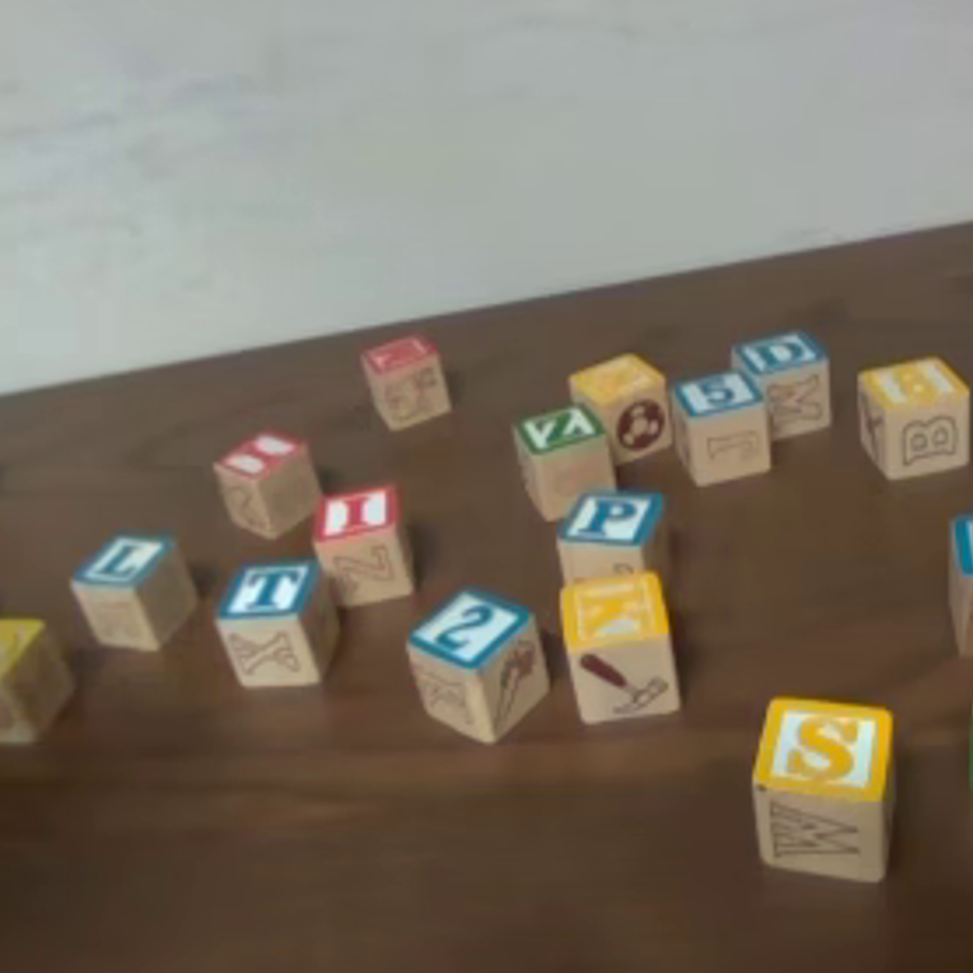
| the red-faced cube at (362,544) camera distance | 40.1 centimeters |
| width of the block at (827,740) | 3.1 centimeters |
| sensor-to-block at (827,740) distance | 27.4 centimeters |
